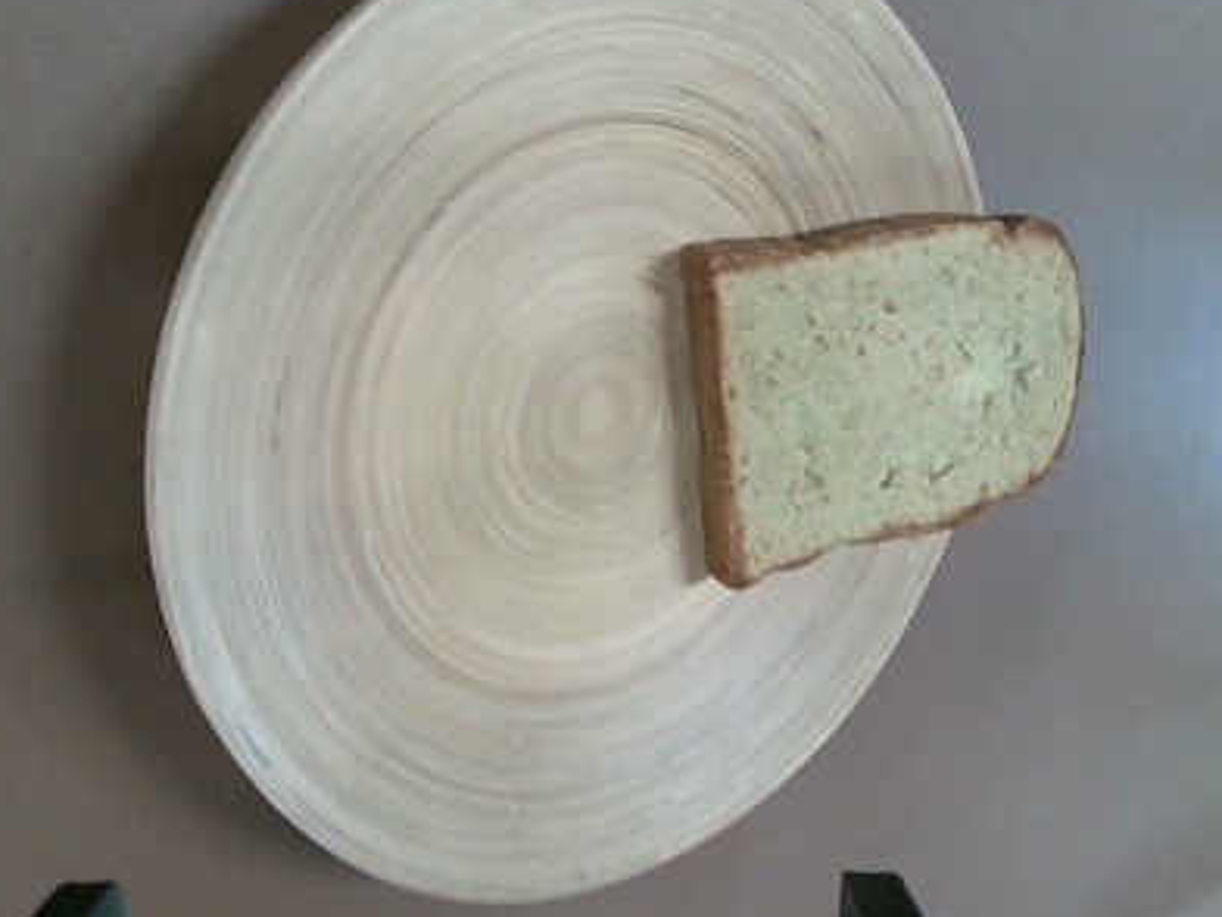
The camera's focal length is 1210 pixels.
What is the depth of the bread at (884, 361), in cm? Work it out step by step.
Real span ≈ 11.1 cm
Endpoints: (866, 225), (907, 534)
Span in the image = √((907 − 866)² + (534 − 225)²) = 312 px
Distance = focal length × real span / span in the image = 1210 × 11.1 / 312 = 43.0 cm
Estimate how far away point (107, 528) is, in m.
0.318
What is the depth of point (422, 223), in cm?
32.3
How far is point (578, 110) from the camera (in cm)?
34.2
